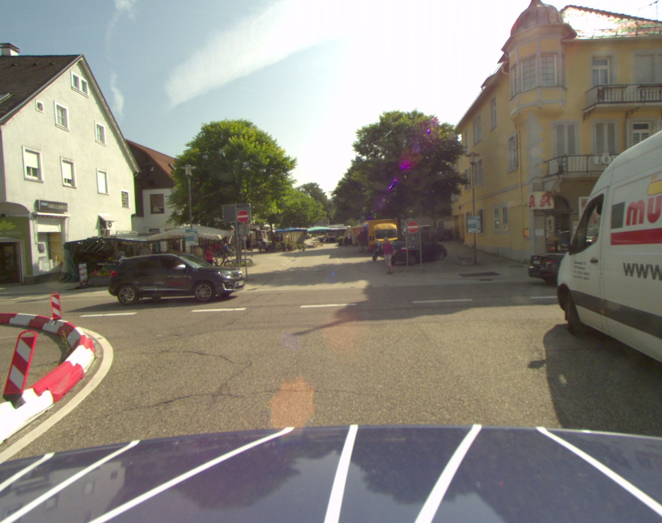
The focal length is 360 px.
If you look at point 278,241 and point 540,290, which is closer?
point 540,290

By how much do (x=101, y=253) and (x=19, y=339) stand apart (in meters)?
16.8

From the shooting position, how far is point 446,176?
2176cm

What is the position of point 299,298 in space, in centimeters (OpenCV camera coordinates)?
(-100, 120, 1230)

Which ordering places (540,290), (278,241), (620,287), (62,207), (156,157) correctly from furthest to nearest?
(278,241) > (156,157) > (62,207) > (540,290) > (620,287)

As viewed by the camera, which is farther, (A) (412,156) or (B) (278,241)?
(B) (278,241)

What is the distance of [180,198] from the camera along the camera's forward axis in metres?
22.7

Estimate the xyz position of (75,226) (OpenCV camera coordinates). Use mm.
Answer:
(-14743, -2075, 22140)

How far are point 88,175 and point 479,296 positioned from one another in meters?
24.2

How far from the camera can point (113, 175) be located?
26.1m

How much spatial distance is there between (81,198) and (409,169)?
774 inches

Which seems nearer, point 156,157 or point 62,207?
point 62,207

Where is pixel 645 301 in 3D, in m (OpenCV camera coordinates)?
(3.04, 0.39, 3.33)

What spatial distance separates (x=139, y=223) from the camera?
105 ft

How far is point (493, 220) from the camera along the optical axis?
22.7 metres

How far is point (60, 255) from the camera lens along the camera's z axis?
21.4m

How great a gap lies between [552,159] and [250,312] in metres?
14.6

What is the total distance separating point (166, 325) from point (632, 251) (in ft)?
30.0

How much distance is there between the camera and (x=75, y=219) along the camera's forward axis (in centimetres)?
2212

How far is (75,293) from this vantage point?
1683 centimetres

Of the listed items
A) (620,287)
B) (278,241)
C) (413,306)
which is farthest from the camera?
(278,241)

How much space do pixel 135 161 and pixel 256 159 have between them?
16.3m

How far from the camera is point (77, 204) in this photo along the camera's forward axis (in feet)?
73.5
